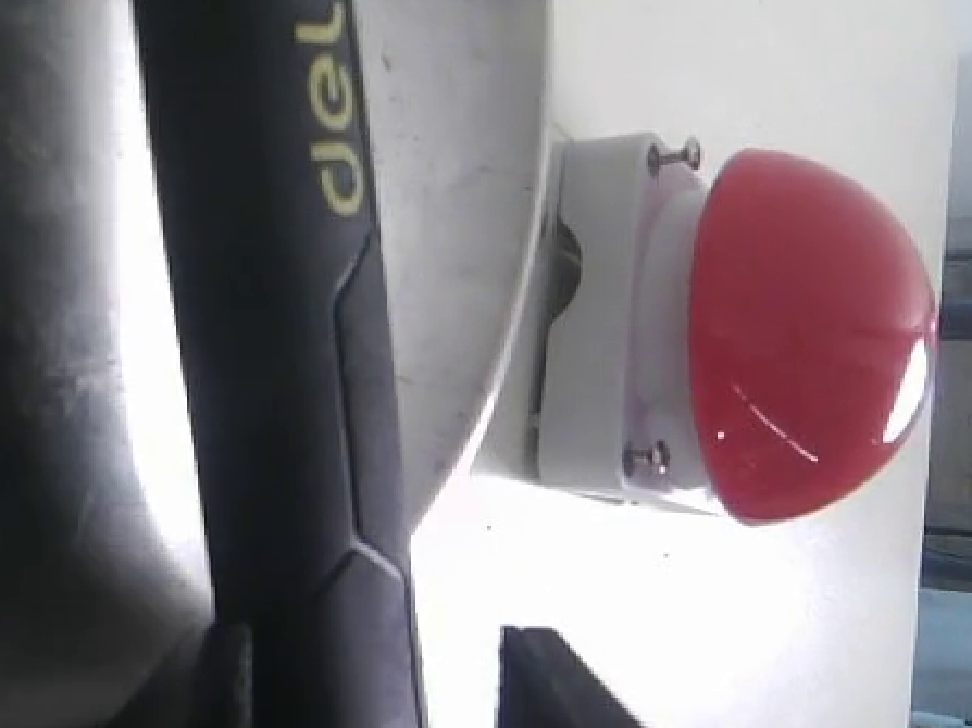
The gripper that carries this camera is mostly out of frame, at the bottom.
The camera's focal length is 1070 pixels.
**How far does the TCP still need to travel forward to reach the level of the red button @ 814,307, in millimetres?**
approx. 123 millimetres

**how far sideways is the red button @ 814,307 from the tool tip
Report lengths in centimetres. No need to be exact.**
right by 9 centimetres

